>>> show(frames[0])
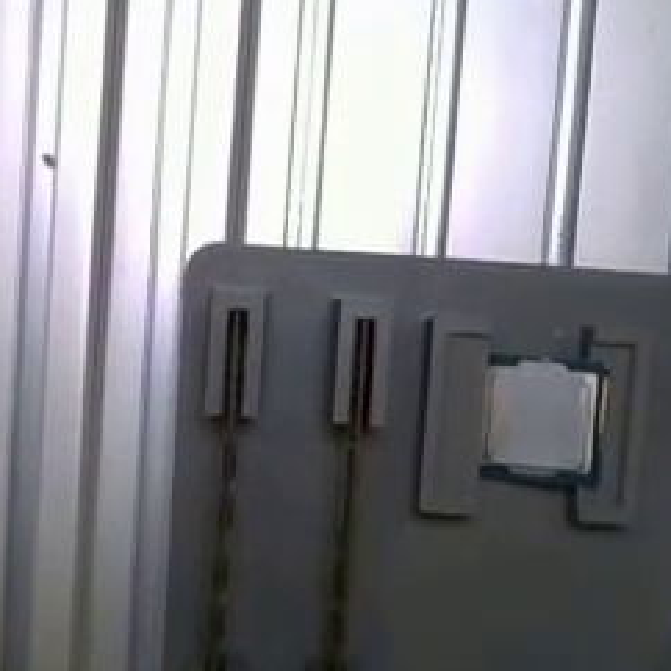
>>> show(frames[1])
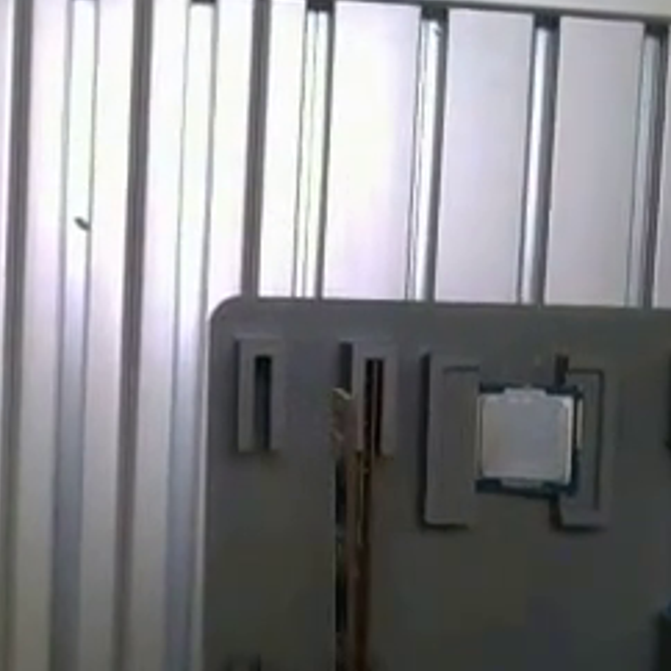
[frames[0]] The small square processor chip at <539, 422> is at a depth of 32.1 cm.
